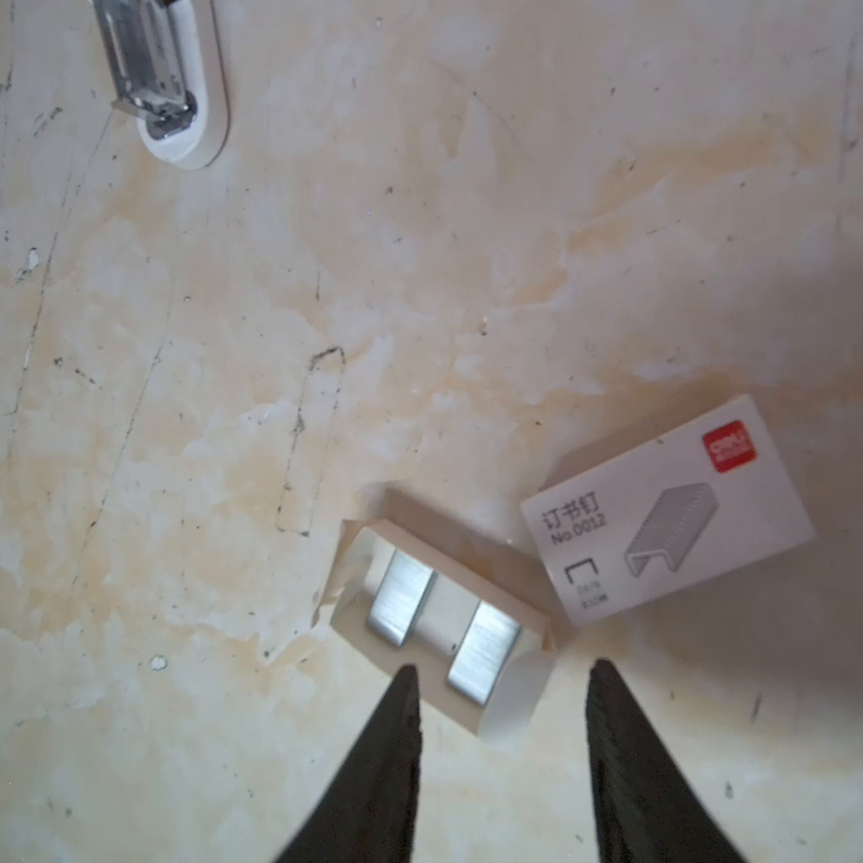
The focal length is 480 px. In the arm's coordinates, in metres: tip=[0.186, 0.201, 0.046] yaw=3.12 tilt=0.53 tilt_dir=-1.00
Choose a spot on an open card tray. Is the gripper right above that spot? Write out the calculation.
Open card tray: at (513, 707)
Where the gripper would land: (526, 636)
Gap right in the picture ≈ -0.003 m
Gap up in the picture ≈ -0.015 m
Picture right, in the arm's axes = (cos(yaw), sin(yaw)) = (cos(3.12), sin(3.12)) = (-1.000, 0.022)
Picture up, in the arm's axes = (-sin(yaw), cos(yaw)) = (-0.022, -1.000)
Move = gap right × picture right + gap up × picture up = -0.003 × (-1.000, 0.022) + (-0.015) × (-0.022, -1.000) = (0.003, 0.015) m
New position = tip + move = (0.186, 0.201) + (0.003, 0.015) = (0.189, 0.216) m
Length of the move = √(0.003² + 0.015²) = 0.015 m
Lined up (within 0.02 m)? 0.015 < 0.02, so yes
